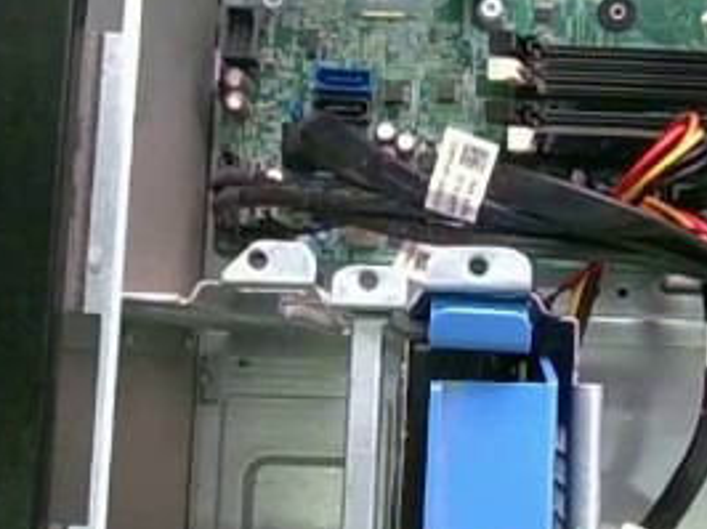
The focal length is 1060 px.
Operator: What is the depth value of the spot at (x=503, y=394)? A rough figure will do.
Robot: 7 inches.
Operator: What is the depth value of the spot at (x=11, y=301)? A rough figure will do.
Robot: 6 inches.
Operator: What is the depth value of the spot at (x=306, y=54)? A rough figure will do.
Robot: 13 inches.
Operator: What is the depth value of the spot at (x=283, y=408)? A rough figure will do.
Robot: 13 inches.
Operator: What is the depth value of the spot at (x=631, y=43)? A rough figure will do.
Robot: 12 inches.
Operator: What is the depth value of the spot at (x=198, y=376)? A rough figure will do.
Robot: 13 inches.
